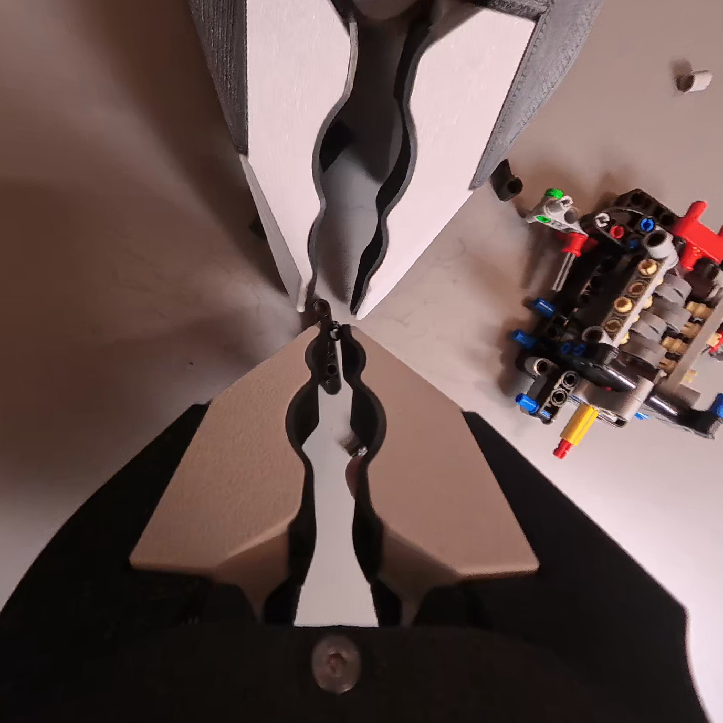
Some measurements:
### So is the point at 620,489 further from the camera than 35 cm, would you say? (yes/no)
no

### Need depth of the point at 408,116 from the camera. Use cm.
11.3 cm

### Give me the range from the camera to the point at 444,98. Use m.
0.111 m

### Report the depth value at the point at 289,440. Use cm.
8.5 cm

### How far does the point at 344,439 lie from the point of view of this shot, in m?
0.184 m

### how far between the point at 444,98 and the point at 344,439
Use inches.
5.1 in

